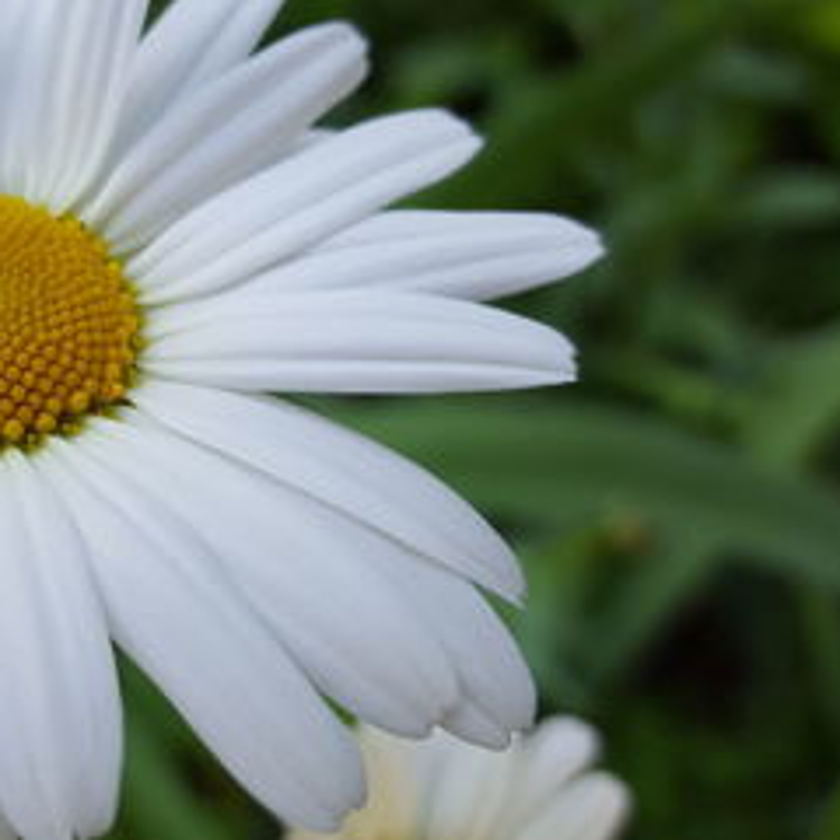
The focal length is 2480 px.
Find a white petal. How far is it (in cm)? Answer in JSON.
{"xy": [351, 344], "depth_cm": 14.2}
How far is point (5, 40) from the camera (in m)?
0.17
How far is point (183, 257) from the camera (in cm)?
15.7
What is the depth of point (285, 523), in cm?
13.7
